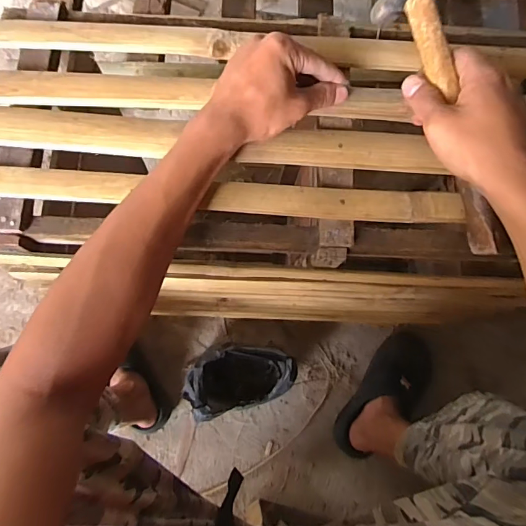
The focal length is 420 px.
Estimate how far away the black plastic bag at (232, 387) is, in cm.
84.2
